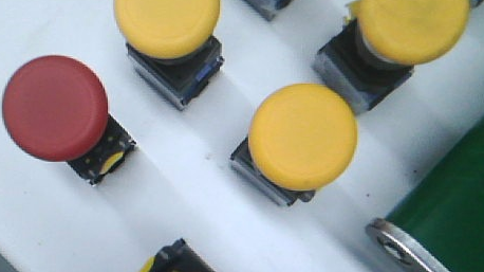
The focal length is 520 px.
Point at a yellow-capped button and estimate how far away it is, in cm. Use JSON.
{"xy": [166, 21], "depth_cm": 18.6}
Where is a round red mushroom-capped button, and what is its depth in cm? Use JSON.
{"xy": [56, 113], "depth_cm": 18.7}
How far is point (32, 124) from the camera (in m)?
0.19
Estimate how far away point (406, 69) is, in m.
0.22
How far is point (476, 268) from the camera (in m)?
0.19
